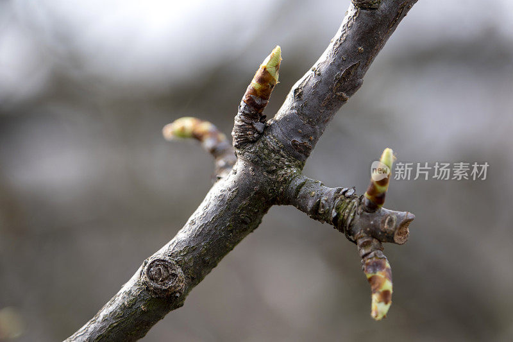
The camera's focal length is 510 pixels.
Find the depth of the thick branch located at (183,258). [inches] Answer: Approx. 4.5 inches.
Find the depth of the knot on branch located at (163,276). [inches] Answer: Approx. 4.4 inches.
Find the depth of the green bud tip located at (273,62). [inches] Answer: Approx. 4.0 inches.
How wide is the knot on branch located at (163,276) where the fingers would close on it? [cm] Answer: Approx. 0.8 centimeters.
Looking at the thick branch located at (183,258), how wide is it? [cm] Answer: Approx. 1.1 centimeters.
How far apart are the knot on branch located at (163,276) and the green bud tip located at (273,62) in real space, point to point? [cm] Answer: Approx. 5.2 centimeters.
